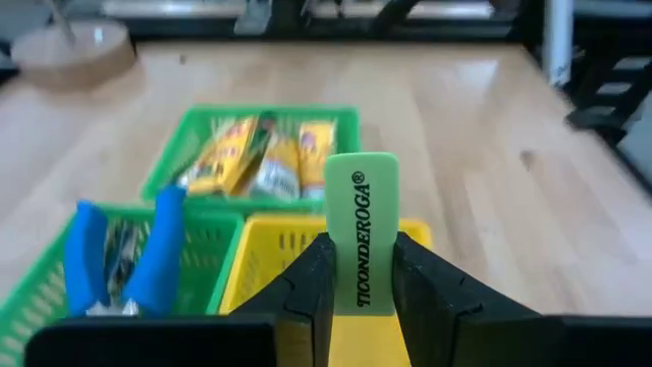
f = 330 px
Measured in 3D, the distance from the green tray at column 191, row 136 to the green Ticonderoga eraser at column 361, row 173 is 231 millimeters.
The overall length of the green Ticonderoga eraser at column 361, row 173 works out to 49 millimeters.
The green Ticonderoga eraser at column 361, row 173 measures 19 millimeters across.
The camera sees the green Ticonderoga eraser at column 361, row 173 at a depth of 92 millimeters.
